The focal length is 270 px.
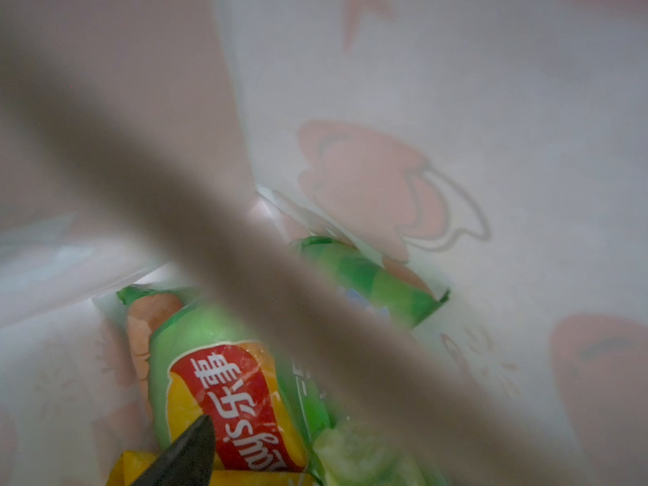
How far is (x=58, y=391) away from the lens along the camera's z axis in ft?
0.55

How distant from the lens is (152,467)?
6.0cm

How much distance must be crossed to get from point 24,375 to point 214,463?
0.620 ft

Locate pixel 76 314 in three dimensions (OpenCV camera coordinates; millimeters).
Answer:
(-178, 49, 196)

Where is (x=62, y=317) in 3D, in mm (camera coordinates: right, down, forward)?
(-183, 49, 191)

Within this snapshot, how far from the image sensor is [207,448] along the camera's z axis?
0.07 meters

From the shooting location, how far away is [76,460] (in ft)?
0.51

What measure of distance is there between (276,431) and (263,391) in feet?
0.06

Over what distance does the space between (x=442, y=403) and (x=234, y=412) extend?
0.11 m

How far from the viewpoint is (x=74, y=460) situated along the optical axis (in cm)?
15.4

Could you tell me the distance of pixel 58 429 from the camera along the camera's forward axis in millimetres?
158

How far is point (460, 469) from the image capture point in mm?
57

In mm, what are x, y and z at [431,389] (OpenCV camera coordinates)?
(53, 67, 127)

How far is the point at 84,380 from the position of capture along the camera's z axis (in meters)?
0.18

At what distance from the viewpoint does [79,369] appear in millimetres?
179

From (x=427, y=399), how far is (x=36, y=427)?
0.731ft

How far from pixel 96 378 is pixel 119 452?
0.05 m
